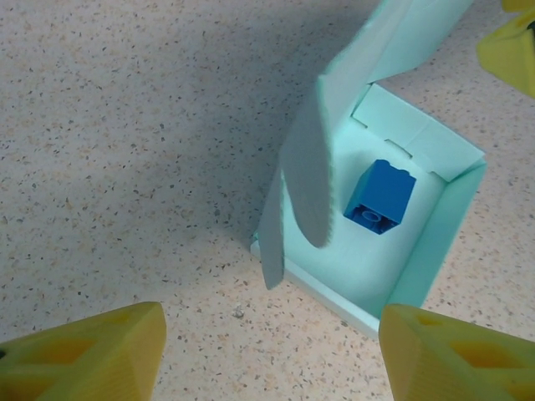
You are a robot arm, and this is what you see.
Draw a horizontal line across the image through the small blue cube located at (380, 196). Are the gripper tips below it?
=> yes
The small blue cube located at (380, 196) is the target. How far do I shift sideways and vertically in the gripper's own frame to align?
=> right 0.073 m, then down 0.026 m
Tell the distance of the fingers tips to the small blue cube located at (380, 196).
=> ~0.153 m
